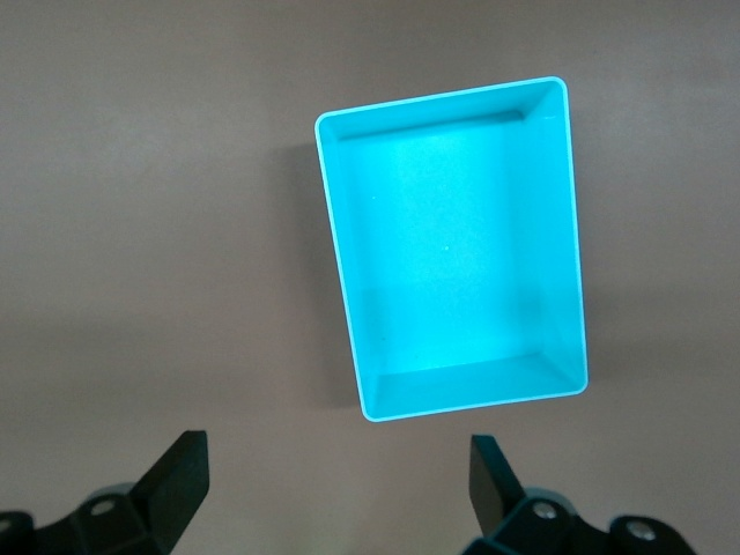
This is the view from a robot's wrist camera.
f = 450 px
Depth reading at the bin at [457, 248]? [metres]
approx. 0.545 m
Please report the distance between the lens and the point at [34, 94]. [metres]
approx. 0.517 m
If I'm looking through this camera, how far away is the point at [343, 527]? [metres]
approx. 0.609 m
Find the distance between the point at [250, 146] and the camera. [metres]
approx. 0.525 m
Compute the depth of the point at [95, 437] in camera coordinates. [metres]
approx. 0.590 m
